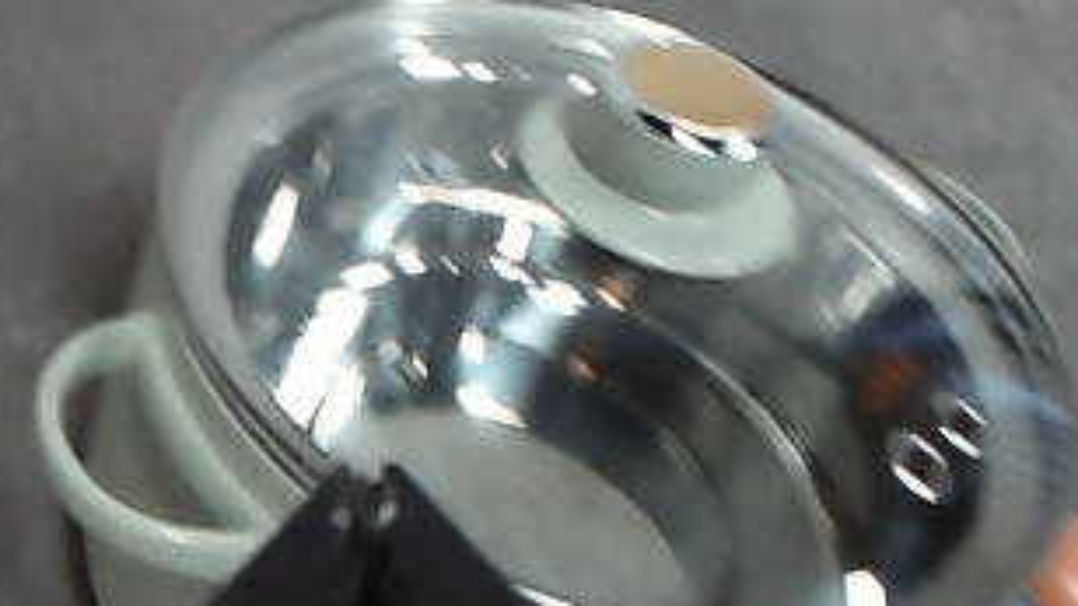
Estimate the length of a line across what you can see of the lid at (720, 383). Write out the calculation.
True size ≈ 23.5 cm
Endpoints: (200, 88), (1034, 561)
Size in the image = √((1034 − 200)² + (561 − 88)²) = 959 px
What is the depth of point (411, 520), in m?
0.116
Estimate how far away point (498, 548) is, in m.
0.476
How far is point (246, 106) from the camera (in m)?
0.420
